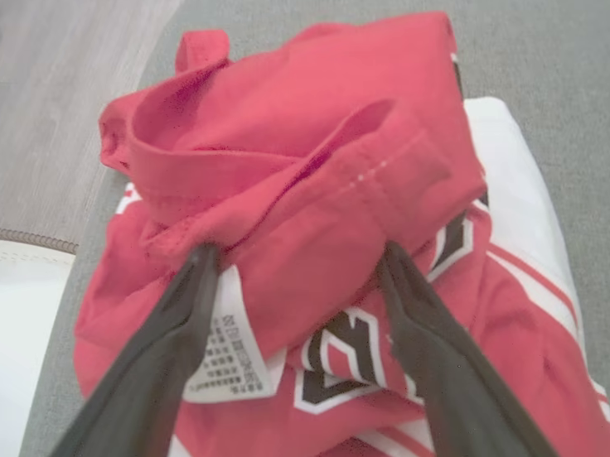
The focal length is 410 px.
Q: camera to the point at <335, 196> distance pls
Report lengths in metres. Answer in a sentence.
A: From where the picture was taken, the point at <335, 196> is about 0.10 meters away.
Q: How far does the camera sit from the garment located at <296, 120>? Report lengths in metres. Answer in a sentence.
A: The z-distance from the camera to the garment located at <296, 120> is 0.11 meters.
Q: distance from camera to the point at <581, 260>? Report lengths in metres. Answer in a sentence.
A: The estimated depth of the point at <581, 260> from the camera is 0.18 meters.
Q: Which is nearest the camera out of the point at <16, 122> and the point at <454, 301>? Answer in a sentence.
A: Comparing how far the point at <16, 122> and the point at <454, 301> are from the camera, the nearer is the point at <454, 301>.
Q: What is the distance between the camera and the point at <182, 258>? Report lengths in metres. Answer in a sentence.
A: The estimated depth of the point at <182, 258> from the camera is 0.11 meters.
